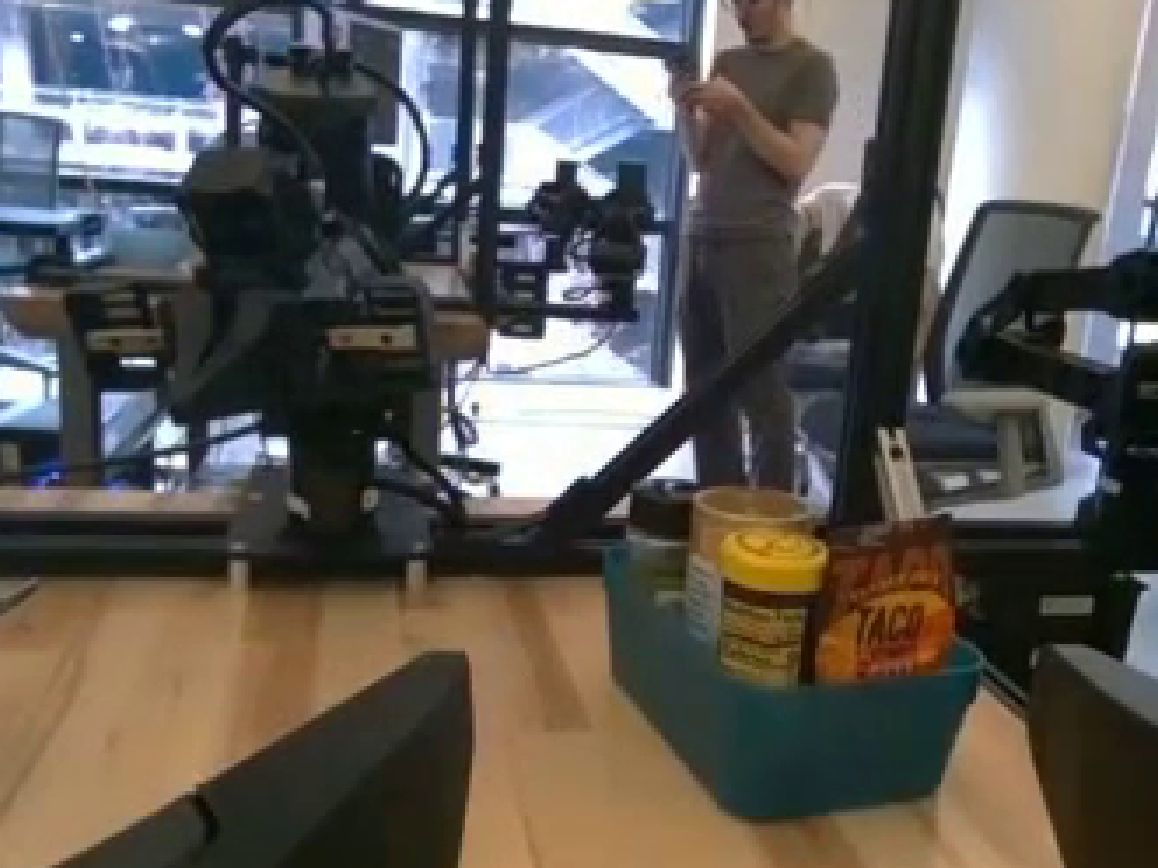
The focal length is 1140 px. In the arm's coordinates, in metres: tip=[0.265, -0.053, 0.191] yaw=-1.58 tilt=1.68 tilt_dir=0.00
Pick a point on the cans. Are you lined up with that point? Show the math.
Cans: at (767, 607)
Going straight down, the gripper lands: below the image
Offset right in the image ≈ 0.037 m
Offset up in the image ≈ 0.351 m
Image right, in the arm's axes = (cos(yaw), sin(yaw)) = (cos(-1.58), sin(-1.58)) = (-0.009, -1.000)
Image up, in the arm's axes = (-sin(yaw), cos(yaw)) = (1.000, -0.009)
Move = offset right · image right + offset up · image up = 0.037 · (-0.009, -1.000) + 0.351 · (1.000, -0.009) = (0.351, -0.040) m
Goal = tip + move = (0.265, -0.053) + (0.351, -0.040) = (0.616, -0.093) m
Distance to move = √(0.351² + (-0.040)²) = 0.353 m
Lined up (within 0.02 m)? 0.353 ≥ 0.02, so no
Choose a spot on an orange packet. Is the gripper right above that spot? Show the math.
Orange packet: at (897, 607)
Going straight down, the gripper lands: below the image
Offset right in the image ≈ 0.094 m
Offset up in the image ≈ 0.364 m
Image right, in the arm's axes = (cos(yaw), sin(yaw)) = (cos(-1.58), sin(-1.58)) = (-0.009, -1.000)
Image up, in the arm's axes = (-sin(yaw), cos(yaw)) = (1.000, -0.009)
Move = offset right · image right + offset up · image up = 0.094 · (-0.009, -1.000) + 0.364 · (1.000, -0.009) = (0.363, -0.097) m
Goal = tip + move = (0.265, -0.053) + (0.363, -0.097) = (0.628, -0.150) m
Distance to move = √(0.363² + (-0.097)²) = 0.376 m
Lined up (within 0.02 m)? 0.376 ≥ 0.02, so no
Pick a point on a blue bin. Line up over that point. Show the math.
Blue bin: at (767, 740)
Going straight down, the gripper lands: below the image
Offset right in the image ≈ 0.040 m
Offset up in the image ≈ 0.329 m
Image right, in the arm's axes = (cos(yaw), sin(yaw)) = (cos(-1.58), sin(-1.58)) = (-0.009, -1.000)
Image up, in the arm's axes = (-sin(yaw), cos(yaw)) = (1.000, -0.009)
Move = offset right · image right + offset up · image up = 0.040 · (-0.009, -1.000) + 0.329 · (1.000, -0.009) = (0.329, -0.043) m
Goal = tip + move = (0.265, -0.053) + (0.329, -0.043) = (0.594, -0.096) m
Distance to move = √(0.329² + (-0.043)²) = 0.332 m
Lined up already (within 0.02 m)? 0.332 ≥ 0.02, so no
